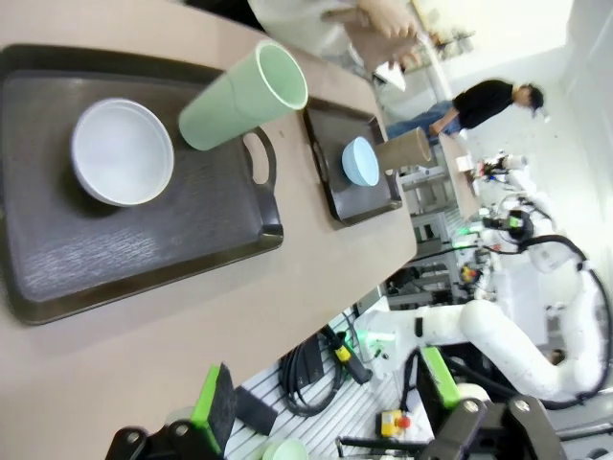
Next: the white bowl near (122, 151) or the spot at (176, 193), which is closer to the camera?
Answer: That's the white bowl near (122, 151).
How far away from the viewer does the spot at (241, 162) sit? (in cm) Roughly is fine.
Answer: Approximately 57 centimeters.
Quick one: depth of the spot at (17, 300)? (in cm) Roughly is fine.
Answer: 24 centimeters or so.
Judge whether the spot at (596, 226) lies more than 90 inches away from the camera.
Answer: Yes.
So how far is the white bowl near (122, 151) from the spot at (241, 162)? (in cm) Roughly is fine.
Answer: Just about 25 centimeters.
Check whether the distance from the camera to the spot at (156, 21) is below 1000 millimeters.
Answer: Yes.
